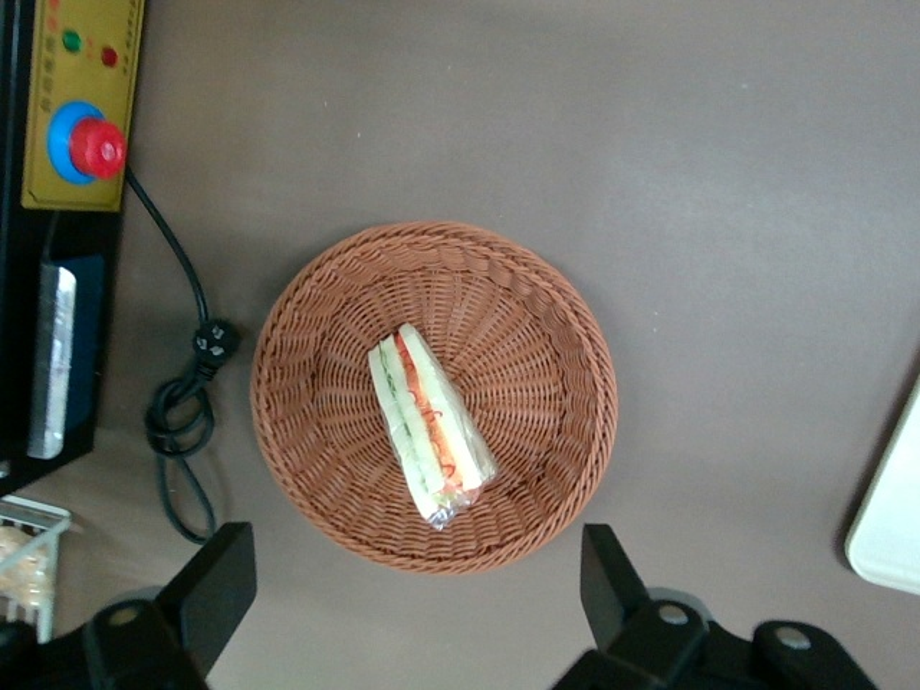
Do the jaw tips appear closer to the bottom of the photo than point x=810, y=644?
No.

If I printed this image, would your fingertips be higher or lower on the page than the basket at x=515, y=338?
In the image, the fingertips appear lower than the basket at x=515, y=338.

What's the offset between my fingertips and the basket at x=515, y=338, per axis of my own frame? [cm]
Estimate: 5.6 cm to the right, 1.4 cm up and 30.4 cm forward.

